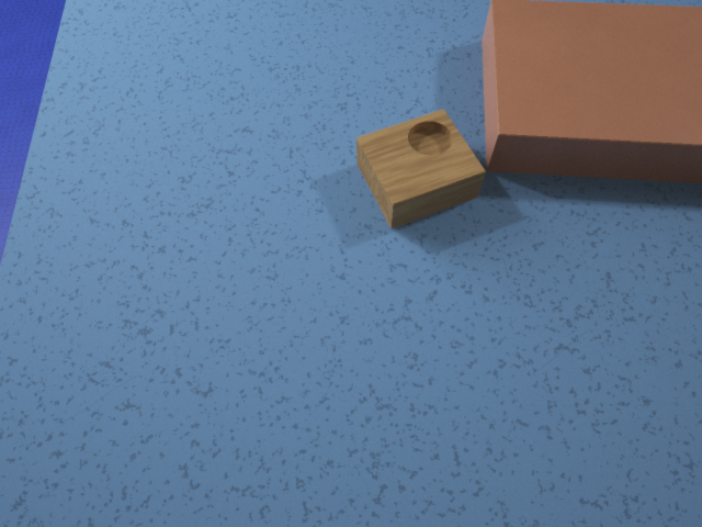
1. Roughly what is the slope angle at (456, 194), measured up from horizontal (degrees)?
90
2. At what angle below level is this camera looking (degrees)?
62
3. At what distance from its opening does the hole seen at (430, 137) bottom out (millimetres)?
9
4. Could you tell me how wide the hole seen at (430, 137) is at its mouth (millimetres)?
33
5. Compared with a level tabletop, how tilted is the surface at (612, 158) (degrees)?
90
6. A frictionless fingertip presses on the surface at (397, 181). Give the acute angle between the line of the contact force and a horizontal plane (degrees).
90
